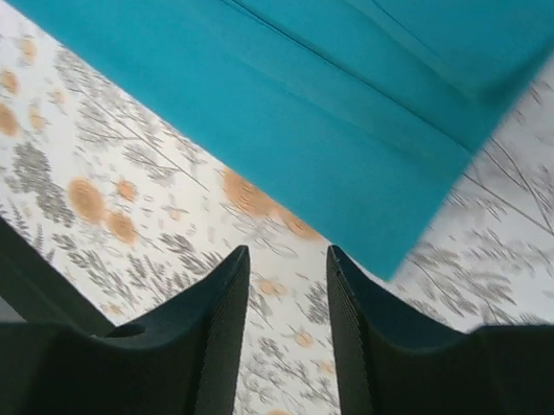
Along the viewing direction, how far away is point 302,366? Report lengths in centimeters.
Answer: About 31.4 centimeters.
Depth estimate for point 92,10, please. Report lengths in centimeters.
Answer: About 27.2 centimeters.
Looking at this photo, what's the depth of point 228,315? Report lengths in centimeters.
Answer: About 9.6 centimeters.
At what distance from the camera does point 269,5 appear? Report lengths in centimeters.
Answer: About 21.9 centimeters.
Can you tell me which is farther away, point 335,161 or point 442,17?
Answer: Point 335,161.
